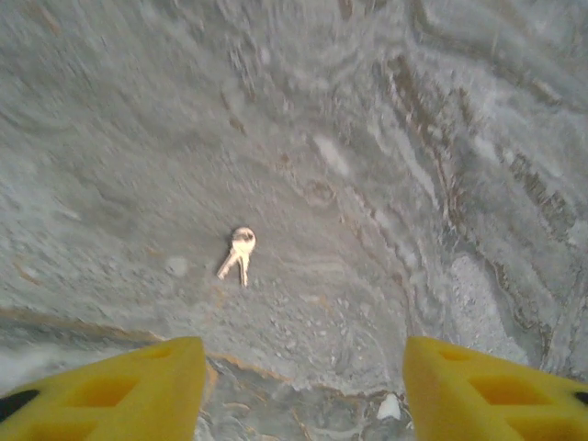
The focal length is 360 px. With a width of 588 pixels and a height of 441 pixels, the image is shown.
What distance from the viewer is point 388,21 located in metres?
0.25

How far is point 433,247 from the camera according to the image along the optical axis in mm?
271

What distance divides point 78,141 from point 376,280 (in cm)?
19.0

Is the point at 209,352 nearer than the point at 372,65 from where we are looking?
Yes

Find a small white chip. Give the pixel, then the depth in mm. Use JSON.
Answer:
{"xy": [390, 407], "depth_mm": 251}

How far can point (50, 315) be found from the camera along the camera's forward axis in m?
0.16

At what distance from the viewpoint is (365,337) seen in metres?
0.24

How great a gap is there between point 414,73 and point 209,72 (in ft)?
0.50

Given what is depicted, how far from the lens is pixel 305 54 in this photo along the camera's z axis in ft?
0.71

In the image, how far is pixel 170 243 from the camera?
18.0 cm

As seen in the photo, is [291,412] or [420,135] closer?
[291,412]

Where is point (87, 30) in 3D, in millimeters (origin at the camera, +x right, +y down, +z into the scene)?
(-93, -86, 162)

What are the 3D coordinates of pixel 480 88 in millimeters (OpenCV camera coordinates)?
(157, -110, 297)

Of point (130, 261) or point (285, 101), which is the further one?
point (285, 101)

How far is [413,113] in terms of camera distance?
0.26 m

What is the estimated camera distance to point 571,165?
368 mm

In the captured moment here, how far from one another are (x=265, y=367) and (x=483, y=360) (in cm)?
15.2

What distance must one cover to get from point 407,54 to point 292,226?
0.506 feet
